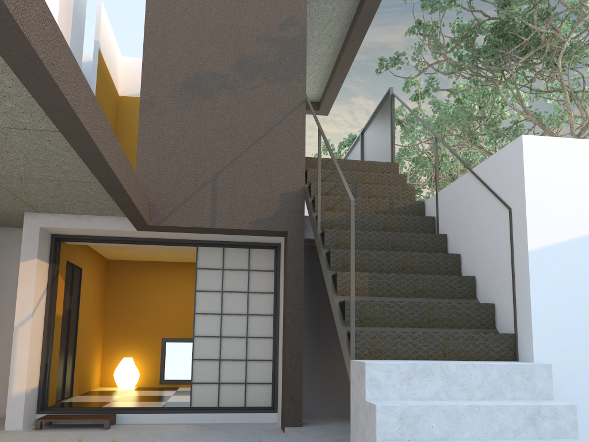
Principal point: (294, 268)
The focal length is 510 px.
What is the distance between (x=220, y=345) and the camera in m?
5.80

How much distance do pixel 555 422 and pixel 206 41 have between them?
487cm

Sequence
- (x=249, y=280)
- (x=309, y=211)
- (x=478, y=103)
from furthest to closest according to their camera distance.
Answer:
(x=478, y=103) > (x=249, y=280) > (x=309, y=211)

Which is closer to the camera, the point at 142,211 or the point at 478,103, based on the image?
the point at 142,211

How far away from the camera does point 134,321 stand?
831 cm

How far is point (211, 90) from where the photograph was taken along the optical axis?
5403 millimetres

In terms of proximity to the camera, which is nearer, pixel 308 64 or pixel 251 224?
pixel 251 224

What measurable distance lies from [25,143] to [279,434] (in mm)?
3354

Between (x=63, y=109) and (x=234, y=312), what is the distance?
11.9 ft

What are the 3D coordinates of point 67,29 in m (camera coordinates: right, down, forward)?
(-2.65, -2.80, 5.94)

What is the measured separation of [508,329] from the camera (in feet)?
11.5

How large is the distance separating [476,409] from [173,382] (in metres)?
6.37

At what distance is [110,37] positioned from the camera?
8.04 metres

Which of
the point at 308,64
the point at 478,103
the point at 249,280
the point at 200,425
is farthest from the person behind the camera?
the point at 478,103

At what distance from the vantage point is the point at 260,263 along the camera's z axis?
6009 mm

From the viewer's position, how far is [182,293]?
848cm

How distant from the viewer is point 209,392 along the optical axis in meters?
5.72

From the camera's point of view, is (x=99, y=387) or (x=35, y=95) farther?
(x=99, y=387)

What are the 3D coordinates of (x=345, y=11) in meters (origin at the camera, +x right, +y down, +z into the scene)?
(0.67, -3.42, 6.73)

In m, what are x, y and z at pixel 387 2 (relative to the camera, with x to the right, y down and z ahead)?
(3.48, -9.91, 18.90)

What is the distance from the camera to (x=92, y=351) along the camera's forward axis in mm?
7590

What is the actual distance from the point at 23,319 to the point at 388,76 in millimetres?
16521

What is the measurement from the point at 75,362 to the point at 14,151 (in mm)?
3875
